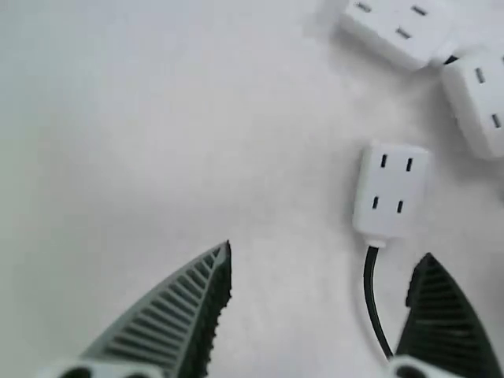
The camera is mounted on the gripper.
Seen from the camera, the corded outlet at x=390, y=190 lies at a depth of 17.5 centimeters.
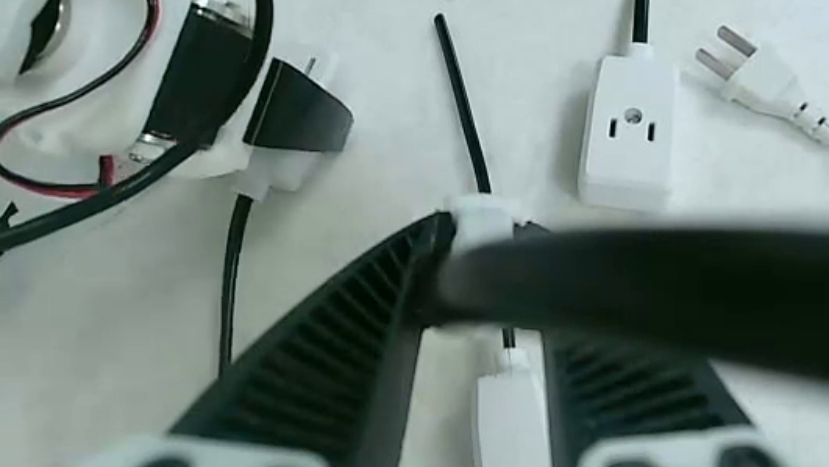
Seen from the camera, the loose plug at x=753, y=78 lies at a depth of 22.4 centimeters.
